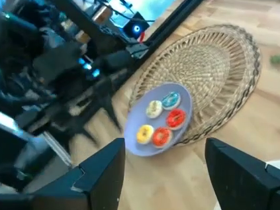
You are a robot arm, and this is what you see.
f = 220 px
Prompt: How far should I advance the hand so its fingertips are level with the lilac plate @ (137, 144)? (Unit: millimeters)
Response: 371 millimeters

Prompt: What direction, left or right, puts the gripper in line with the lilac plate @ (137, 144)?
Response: left

